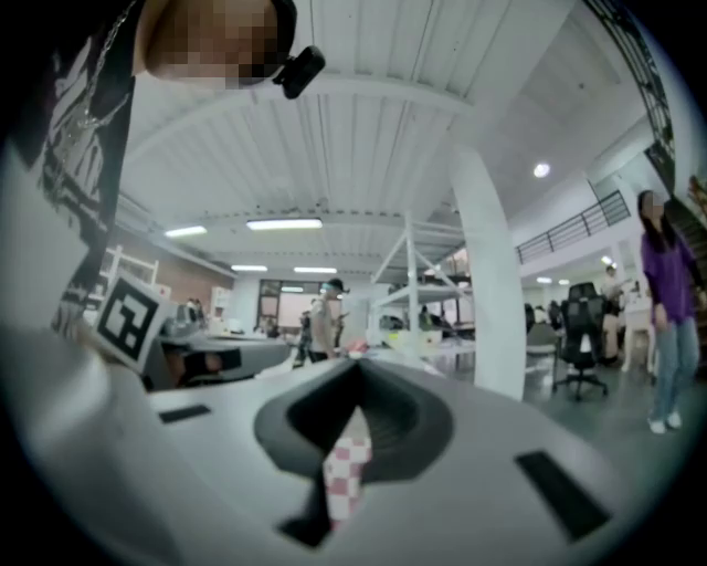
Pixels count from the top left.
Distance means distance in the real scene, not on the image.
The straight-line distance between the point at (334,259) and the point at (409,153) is 11.4 feet.
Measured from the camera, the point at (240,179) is 5.8 feet away.
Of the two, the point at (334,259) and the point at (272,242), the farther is the point at (334,259).
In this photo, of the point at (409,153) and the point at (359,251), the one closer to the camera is the point at (409,153).
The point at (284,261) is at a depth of 14.8 feet.
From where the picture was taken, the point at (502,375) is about 2.3 feet away.
